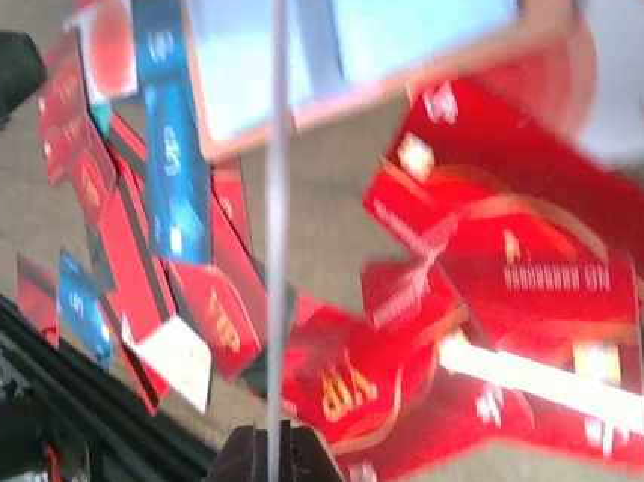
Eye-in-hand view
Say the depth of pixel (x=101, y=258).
It's about 348 millimetres away.
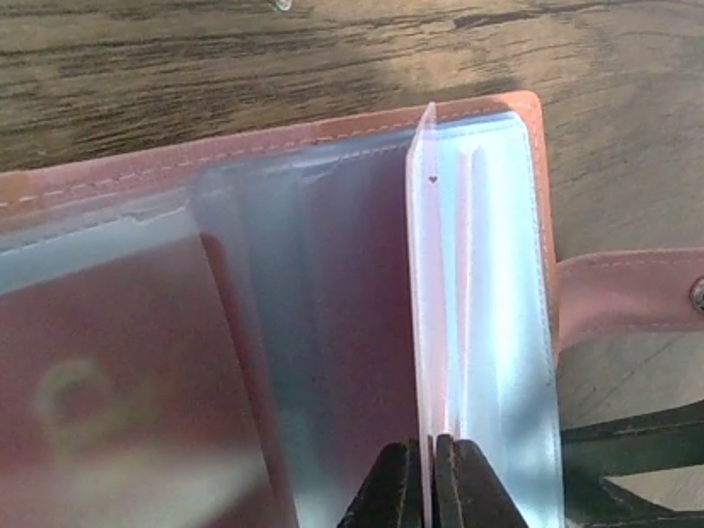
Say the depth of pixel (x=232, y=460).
It's about 98 millimetres away.
